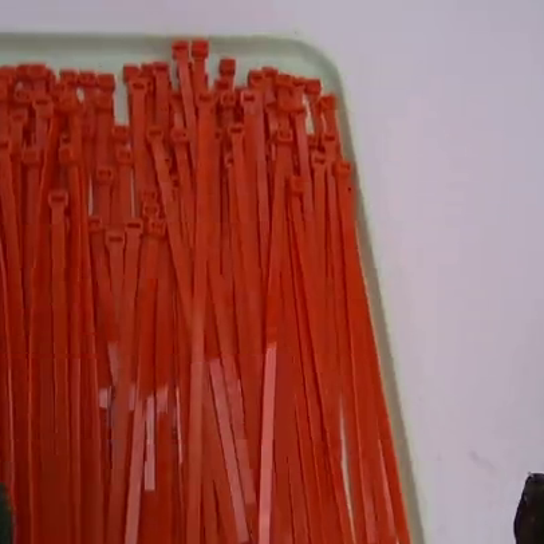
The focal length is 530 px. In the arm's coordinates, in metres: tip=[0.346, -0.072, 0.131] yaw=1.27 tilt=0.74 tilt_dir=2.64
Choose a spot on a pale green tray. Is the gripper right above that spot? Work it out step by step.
Pale green tray: at (292, 54)
Spot straight below the gripper: (204, 477)
Error right in the picture ≈ 0.045 m
Error up in the picture ≈ 0.238 m
Picture right, in the arm's axes = (cos(yaw), sin(yaw)) = (cos(1.27), sin(1.27)) = (0.296, 0.955)
Picture up, in the arm's axes = (-sin(yaw), cos(yaw)) = (-0.955, 0.296)
Move = error right × picture right + error up × picture up = 0.045 × (0.296, 0.955) + 0.238 × (-0.955, 0.296) = (-0.214, 0.113) m
Goal = tip + move = (0.346, -0.072) + (-0.214, 0.113) = (0.132, 0.041) m
Distance to move = √((-0.214)² + 0.113²) = 0.242 m
Lined up (within 0.02 m)? 0.242 ≥ 0.02, so no
